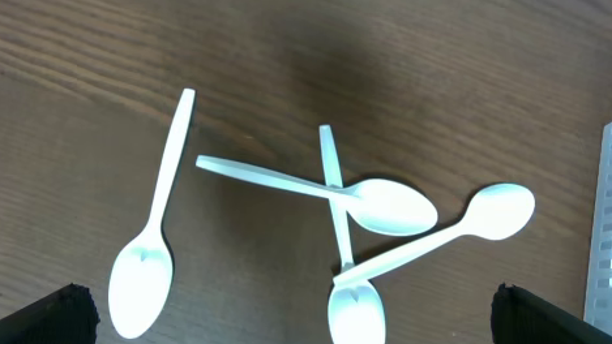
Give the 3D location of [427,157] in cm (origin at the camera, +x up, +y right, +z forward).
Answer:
(1.1, 9.0, 32.1)

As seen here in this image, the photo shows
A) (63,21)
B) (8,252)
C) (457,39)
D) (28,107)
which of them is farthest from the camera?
(457,39)

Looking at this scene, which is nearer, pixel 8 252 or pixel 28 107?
pixel 8 252

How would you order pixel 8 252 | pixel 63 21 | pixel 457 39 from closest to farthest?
pixel 8 252 < pixel 63 21 < pixel 457 39

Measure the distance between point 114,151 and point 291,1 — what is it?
181mm

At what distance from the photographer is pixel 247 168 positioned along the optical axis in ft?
0.97

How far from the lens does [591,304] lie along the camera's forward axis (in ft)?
0.99

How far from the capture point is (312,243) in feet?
0.96

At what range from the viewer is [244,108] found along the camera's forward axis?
0.31m

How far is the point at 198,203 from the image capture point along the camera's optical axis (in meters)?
0.29

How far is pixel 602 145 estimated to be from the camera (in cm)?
34.6

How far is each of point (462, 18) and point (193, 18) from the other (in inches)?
8.78

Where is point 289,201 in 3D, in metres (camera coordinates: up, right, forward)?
(-0.020, -0.012, 0.296)

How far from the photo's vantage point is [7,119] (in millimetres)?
281

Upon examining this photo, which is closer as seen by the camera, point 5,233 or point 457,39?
point 5,233

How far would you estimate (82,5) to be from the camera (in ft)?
1.02

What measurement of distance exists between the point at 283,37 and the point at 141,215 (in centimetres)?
17.1

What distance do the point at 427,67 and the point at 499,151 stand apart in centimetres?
8.6

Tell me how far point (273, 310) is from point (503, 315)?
0.20 meters

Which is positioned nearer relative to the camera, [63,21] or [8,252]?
[8,252]

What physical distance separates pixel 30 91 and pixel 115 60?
62 mm

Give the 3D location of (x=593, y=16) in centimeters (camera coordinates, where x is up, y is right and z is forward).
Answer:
(13.9, 25.6, 38.1)

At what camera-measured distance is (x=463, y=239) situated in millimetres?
309
